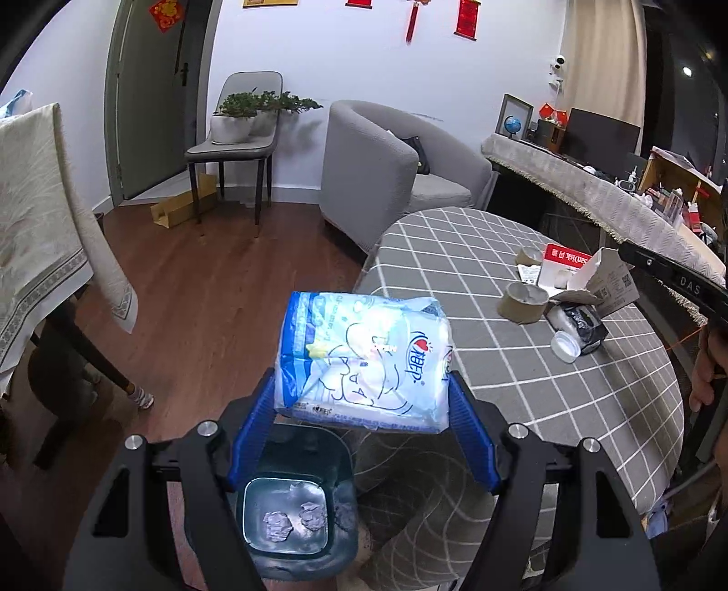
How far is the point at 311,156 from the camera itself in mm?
1470

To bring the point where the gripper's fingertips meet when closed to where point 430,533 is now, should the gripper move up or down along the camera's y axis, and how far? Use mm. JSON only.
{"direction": "down", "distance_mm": 149}

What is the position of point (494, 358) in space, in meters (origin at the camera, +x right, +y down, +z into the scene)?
(0.096, 0.042, 0.184)

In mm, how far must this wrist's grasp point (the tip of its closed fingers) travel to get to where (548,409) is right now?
138

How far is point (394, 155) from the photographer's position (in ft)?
2.67

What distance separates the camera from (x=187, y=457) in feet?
0.18

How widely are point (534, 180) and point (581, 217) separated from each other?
1.492 ft

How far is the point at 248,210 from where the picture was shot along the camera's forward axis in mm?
1473

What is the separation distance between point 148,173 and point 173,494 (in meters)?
2.34

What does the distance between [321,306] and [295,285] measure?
0.95 meters

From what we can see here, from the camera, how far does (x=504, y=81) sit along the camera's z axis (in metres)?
1.17

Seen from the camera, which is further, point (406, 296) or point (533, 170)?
point (533, 170)

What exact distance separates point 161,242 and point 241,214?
485 millimetres

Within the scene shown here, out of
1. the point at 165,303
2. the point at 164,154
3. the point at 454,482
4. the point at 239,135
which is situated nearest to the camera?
the point at 454,482

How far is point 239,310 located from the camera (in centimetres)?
88.4

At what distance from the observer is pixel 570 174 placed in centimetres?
87.2

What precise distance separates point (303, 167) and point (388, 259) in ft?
4.96

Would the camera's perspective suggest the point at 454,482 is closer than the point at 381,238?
Yes

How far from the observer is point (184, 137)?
1.87m

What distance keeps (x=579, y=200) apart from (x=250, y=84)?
1689 millimetres

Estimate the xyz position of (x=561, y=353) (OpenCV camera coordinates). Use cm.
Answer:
(17.4, 4.5, 19.5)

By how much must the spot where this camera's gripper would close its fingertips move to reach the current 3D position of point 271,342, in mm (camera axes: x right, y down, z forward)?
(-272, 91, 679)

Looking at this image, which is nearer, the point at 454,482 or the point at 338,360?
the point at 338,360

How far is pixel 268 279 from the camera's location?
1.04 meters

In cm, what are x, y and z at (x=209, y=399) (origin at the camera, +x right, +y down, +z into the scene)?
(-39.9, 25.9, 62.2)

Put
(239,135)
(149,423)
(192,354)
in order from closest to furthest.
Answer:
1. (149,423)
2. (192,354)
3. (239,135)

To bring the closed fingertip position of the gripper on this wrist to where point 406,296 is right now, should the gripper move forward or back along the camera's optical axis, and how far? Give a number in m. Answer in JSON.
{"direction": "forward", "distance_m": 0.091}
